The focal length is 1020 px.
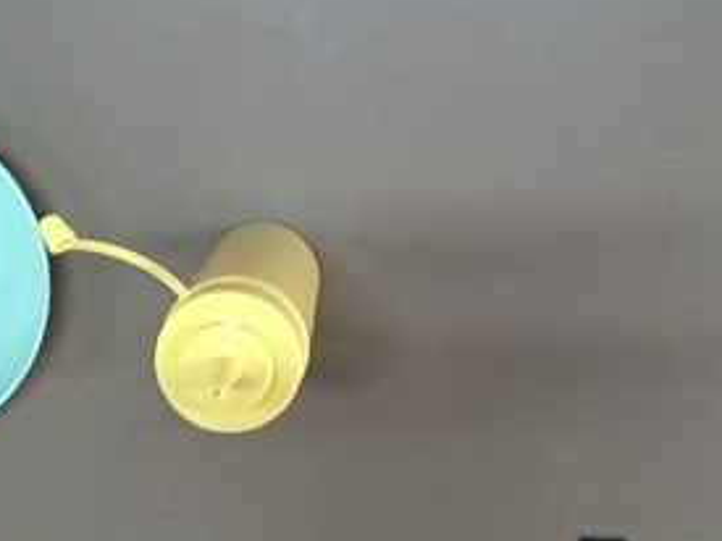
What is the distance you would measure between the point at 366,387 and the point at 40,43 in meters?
0.27

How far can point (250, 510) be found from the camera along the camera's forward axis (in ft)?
2.01

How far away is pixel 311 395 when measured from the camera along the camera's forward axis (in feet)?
1.95

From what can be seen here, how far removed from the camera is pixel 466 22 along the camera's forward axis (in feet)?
1.79

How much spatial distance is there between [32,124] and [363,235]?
0.645ft

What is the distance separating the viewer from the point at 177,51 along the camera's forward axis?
1.818ft

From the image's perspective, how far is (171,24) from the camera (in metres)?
0.55

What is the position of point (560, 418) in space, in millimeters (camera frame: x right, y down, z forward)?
(114, 84, 592)

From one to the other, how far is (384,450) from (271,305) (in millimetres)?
211

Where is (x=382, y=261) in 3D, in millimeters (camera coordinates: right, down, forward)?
(12, -6, 576)

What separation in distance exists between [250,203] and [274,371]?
0.18m

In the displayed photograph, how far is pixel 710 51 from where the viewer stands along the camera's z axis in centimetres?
54.4

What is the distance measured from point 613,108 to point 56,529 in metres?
0.41

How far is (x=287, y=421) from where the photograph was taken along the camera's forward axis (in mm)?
600

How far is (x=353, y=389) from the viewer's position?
23.36 inches

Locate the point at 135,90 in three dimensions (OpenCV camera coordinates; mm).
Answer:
(-126, -101, 560)

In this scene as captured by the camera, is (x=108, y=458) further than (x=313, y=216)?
Yes

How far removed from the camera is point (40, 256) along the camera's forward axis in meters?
0.56

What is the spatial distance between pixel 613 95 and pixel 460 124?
84 millimetres
